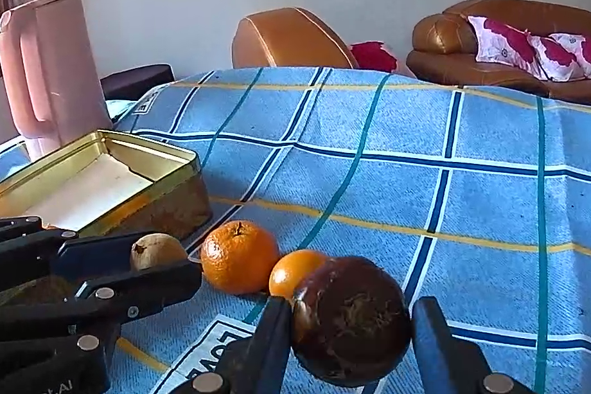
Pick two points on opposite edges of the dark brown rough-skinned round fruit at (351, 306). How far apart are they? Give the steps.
Real span ≈ 4.0 cm
Edges: (351, 256), (351, 386)
Apparent span = 386 − 256 = 130 px
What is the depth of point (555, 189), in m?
0.274
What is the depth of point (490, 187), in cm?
29.1
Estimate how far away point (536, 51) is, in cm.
211.8
